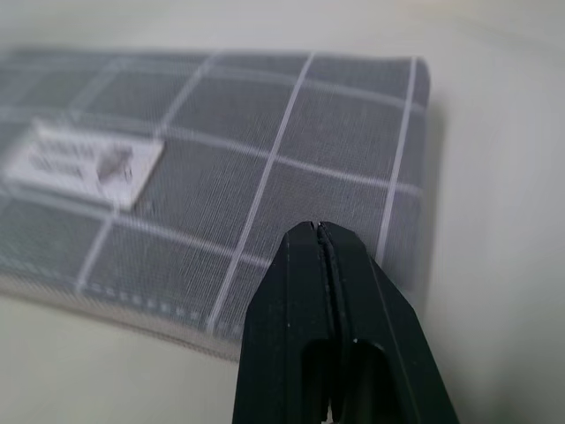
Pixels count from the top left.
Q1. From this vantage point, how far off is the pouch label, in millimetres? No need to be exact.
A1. 120 mm

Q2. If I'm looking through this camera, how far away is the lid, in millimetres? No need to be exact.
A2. Lid not found

